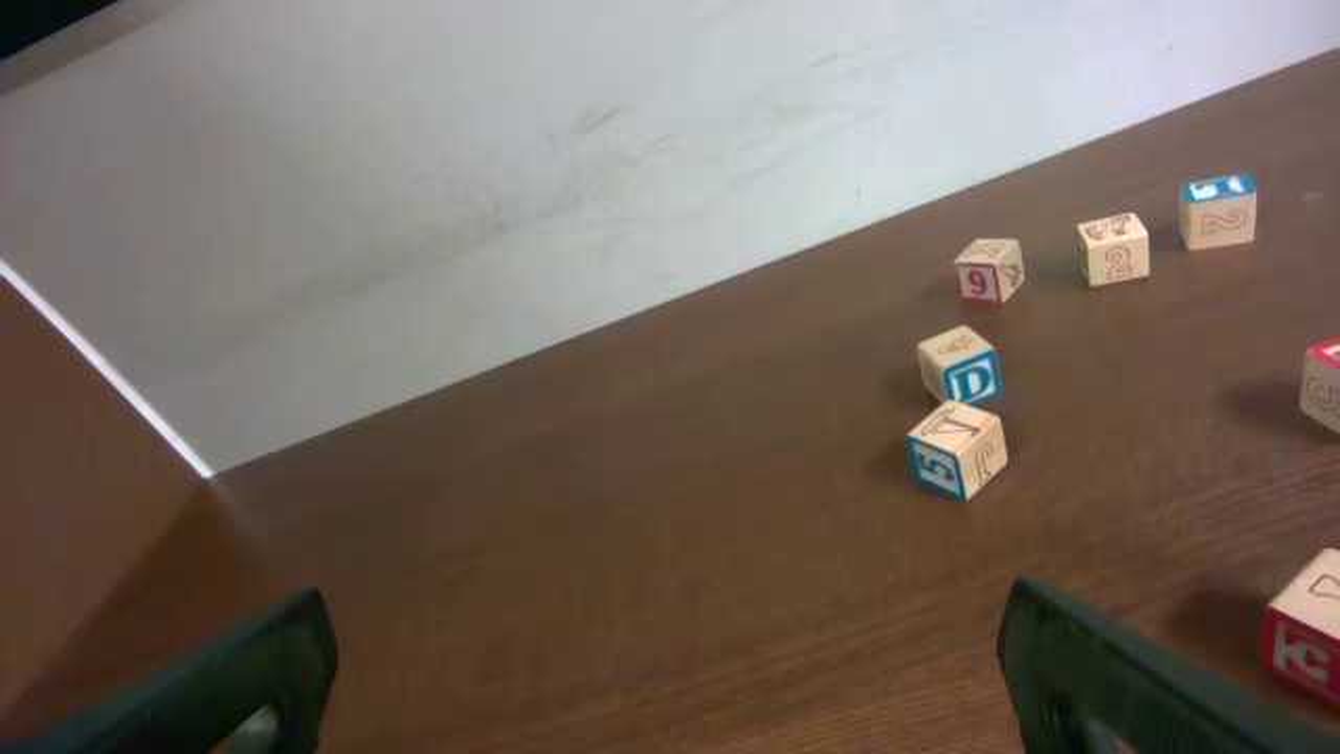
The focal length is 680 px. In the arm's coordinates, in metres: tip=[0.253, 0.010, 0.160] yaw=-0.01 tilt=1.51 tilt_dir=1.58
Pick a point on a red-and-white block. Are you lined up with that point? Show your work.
Red-and-white block: at (1301, 635)
Spot straight below the gripper: below the image
Offset right in the image ≈ 0.140 m
Offset up in the image ≈ 0.066 m
Image right, in the arm's axes = (cos(yaw), sin(yaw)) = (cos(-0.01), sin(-0.01)) = (1.000, -0.010)
Image up, in the arm's axes = (-sin(yaw), cos(yaw)) = (0.010, 1.000)
Move = offset right × image right + offset up × image up = 0.140 × (1.000, -0.010) + 0.066 × (0.010, 1.000) = (0.141, 0.065) m
New position = tip + move = (0.253, 0.010) + (0.141, 0.065) = (0.394, 0.075) m
Length of the move = √(0.141² + 0.065²) = 0.155 m
Lined up (within 0.02 m)? 0.155 ≥ 0.02, so no
